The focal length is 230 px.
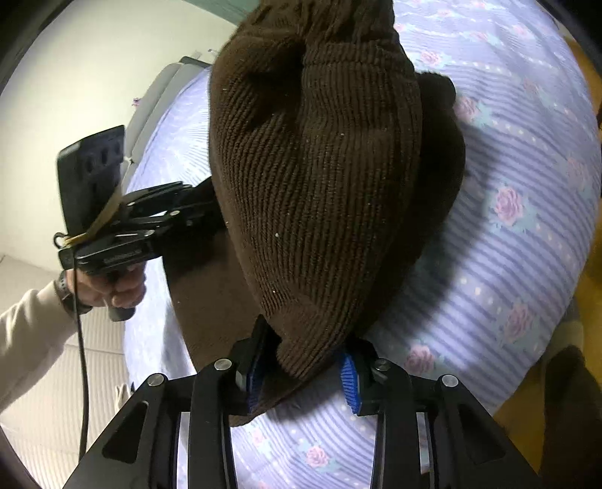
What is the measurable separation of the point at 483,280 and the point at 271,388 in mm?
121

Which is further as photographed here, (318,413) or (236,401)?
(318,413)

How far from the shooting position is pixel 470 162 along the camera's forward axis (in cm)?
10.6

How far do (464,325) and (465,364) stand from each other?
2.1 cm

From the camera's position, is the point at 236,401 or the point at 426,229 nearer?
the point at 236,401

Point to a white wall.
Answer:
[57,94]

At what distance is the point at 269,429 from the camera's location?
167mm

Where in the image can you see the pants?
(320, 169)

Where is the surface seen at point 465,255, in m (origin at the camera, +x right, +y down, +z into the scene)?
(0.086, 0.000, 0.102)

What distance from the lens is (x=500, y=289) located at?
8.6 cm

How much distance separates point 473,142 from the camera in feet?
0.34

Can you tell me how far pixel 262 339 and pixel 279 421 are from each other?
13.0cm

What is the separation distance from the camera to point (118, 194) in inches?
6.12

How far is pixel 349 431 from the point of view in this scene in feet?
0.40

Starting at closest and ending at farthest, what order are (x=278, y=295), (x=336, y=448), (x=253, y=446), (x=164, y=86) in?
(x=278, y=295), (x=336, y=448), (x=253, y=446), (x=164, y=86)

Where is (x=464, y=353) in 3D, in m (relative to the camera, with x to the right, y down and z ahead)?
(0.082, 0.050, 0.091)

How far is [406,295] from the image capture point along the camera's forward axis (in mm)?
122

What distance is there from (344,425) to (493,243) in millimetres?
145

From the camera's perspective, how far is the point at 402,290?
0.407 ft
